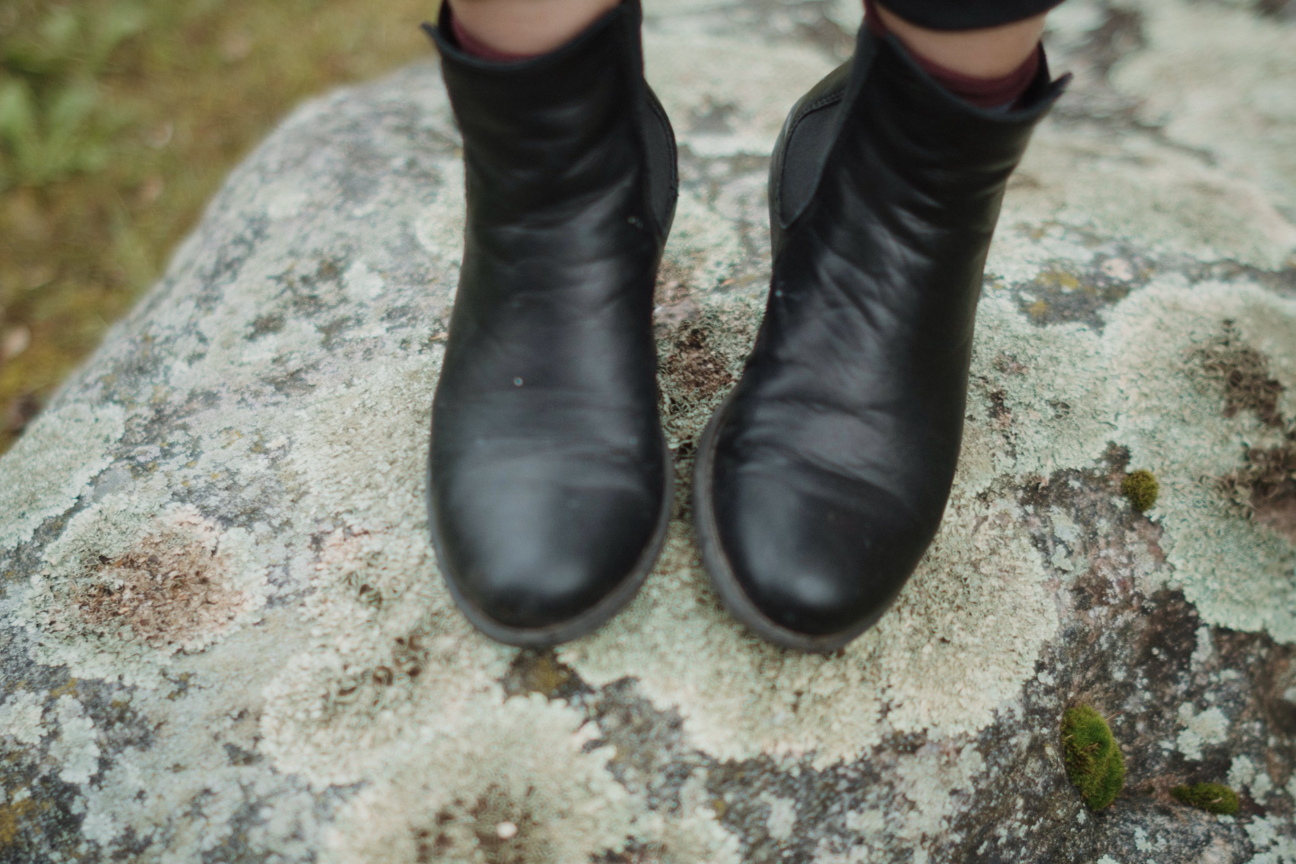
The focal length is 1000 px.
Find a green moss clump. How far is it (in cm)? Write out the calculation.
Location: (1092, 756)
Edges: (1077, 705), (1106, 806)
Apparent size = sqrt((1106 - 1077)^2 + (806 - 705)^2) = 105 px
Physical size: about 4.3 cm
Depth = focal length * physical size / apparent size = 1000 * 4.3 / 105 = 41.0 cm
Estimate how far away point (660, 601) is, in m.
0.390
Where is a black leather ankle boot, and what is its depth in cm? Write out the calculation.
Location: (854, 346)
Edges: (782, 641), (921, 71)
Apparent size = sqrt((921 - 782)^2 + (641 - 71)^2) = 587 px
Physical size: about 22.7 cm
Depth = focal length * physical size / apparent size = 1000 * 22.7 / 587 = 38.7 cm
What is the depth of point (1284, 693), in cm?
46.7
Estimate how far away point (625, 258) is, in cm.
40.6
